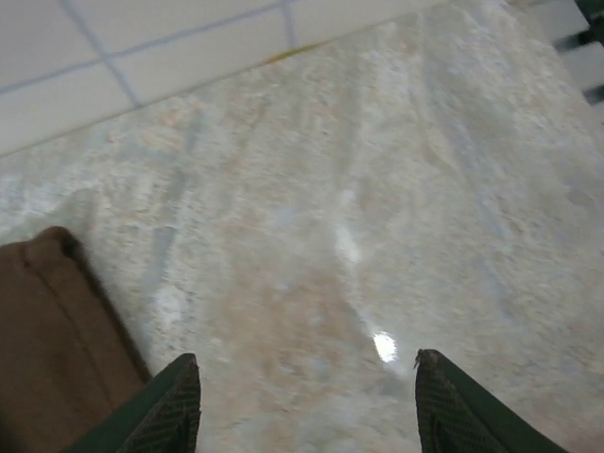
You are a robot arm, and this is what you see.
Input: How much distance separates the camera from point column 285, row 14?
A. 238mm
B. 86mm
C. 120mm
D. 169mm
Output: D.
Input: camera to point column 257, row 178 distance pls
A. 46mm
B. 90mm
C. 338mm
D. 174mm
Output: D.
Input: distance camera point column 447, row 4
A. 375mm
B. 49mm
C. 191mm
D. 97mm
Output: C.
